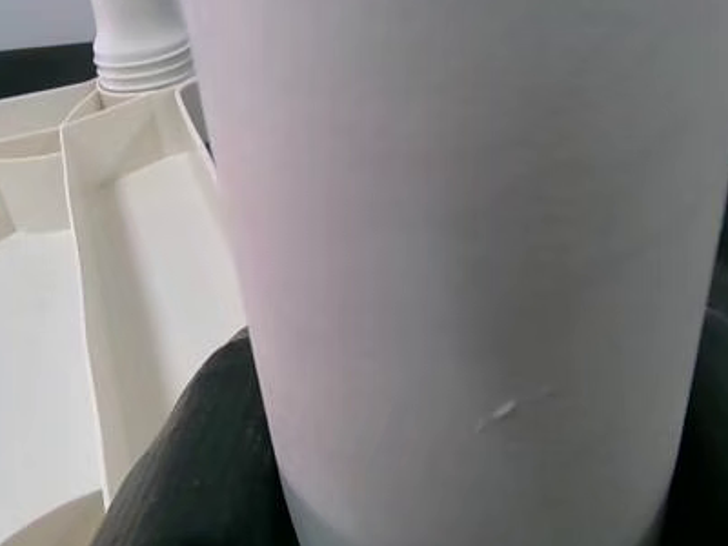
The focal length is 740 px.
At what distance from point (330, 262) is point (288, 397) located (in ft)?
0.040

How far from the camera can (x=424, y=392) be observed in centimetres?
5.2

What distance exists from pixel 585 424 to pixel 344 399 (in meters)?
0.018

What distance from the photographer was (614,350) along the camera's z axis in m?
0.052

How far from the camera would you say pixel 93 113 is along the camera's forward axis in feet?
1.113

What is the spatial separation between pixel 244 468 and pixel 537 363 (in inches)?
1.01

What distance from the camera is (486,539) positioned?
55 millimetres

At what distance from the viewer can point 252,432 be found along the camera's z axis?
6.4cm

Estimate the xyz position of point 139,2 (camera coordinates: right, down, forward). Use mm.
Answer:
(-104, -125, 342)

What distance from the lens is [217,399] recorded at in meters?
0.067

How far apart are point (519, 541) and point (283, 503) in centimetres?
2.0

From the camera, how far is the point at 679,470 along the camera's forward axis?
0.060m

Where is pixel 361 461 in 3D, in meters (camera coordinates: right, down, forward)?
(0.000, 0.014, 0.055)

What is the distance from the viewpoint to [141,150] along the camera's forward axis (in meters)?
0.357

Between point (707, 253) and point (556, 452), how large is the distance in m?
0.018

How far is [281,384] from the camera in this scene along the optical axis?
5.7 cm

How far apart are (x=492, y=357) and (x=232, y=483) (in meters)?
0.024

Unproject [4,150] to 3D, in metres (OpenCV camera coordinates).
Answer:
(-0.156, -0.054, 0.325)
